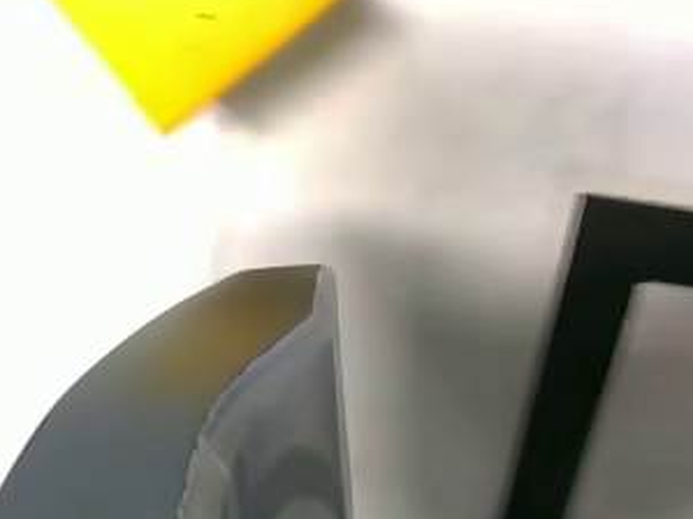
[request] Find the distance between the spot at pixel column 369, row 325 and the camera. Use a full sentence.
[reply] From the lens, the spot at pixel column 369, row 325 is about 8.5 inches away.
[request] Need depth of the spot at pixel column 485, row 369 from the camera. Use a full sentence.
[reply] The estimated depth of the spot at pixel column 485, row 369 from the camera is 8.6 inches.
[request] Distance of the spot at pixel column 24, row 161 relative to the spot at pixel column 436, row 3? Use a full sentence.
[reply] The straight-line distance between the spot at pixel column 436, row 3 and the spot at pixel column 24, row 161 is 3.9 inches.
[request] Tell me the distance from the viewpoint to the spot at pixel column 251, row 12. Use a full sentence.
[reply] The camera is separated from the spot at pixel column 251, row 12 by 6.0 inches.
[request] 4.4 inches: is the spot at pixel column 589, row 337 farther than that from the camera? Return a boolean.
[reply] true
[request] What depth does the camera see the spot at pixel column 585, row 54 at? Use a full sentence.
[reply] The range from the camera to the spot at pixel column 585, row 54 is 7.5 inches.
